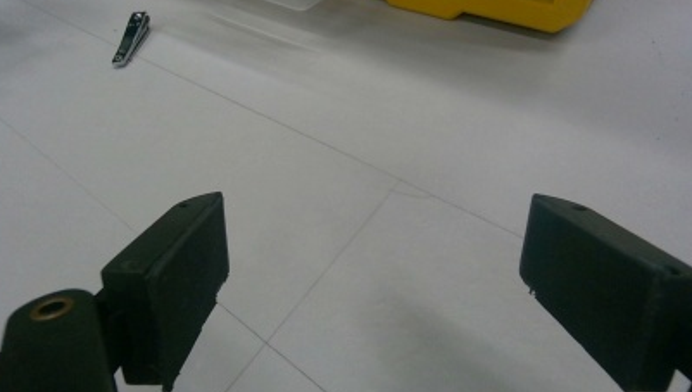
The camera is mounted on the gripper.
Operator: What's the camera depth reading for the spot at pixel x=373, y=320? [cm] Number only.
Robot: 14.3
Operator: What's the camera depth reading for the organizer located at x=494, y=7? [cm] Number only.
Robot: 24.1
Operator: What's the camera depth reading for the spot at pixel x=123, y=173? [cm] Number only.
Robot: 20.2
